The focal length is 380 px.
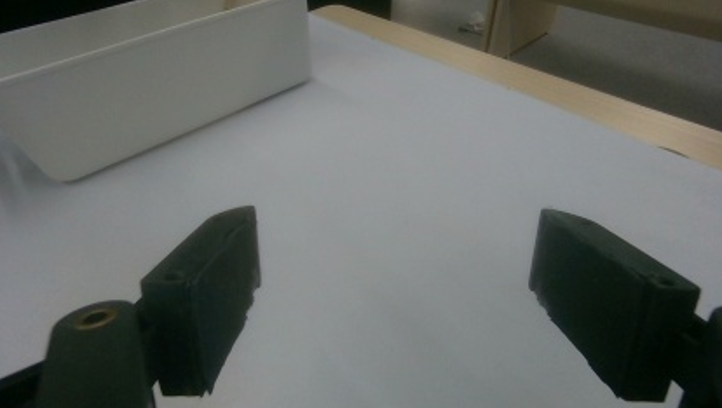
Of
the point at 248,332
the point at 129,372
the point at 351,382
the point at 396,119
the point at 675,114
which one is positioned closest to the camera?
the point at 129,372

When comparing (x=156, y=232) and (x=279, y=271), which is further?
(x=156, y=232)

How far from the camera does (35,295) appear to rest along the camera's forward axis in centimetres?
24.0

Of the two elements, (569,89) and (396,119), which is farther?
(569,89)

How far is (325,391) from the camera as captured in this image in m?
0.19

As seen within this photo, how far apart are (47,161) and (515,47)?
81.42 inches

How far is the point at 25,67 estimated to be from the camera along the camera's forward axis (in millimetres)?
318

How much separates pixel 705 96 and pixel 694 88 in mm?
69

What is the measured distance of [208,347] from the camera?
0.229ft

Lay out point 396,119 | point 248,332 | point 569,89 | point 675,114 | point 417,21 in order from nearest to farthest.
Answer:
1. point 248,332
2. point 396,119
3. point 569,89
4. point 675,114
5. point 417,21

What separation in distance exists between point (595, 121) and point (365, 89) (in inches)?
9.24

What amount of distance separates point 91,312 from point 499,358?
0.630 ft

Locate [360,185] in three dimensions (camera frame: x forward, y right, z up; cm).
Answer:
(29.8, -0.1, 1.4)

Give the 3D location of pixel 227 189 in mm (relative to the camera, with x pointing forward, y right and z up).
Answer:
(301, -106, 12)

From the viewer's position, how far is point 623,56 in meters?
1.85

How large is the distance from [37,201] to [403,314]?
0.990 ft

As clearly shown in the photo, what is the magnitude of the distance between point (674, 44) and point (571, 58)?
0.55m

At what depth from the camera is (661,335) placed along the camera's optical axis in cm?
6.5

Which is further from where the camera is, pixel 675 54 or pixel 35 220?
pixel 675 54

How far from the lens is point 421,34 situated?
1.797 ft

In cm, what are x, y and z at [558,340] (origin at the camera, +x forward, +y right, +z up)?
(20.5, 10.7, -7.4)

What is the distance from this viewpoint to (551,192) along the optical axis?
11.12 inches

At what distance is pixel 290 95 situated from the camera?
397mm
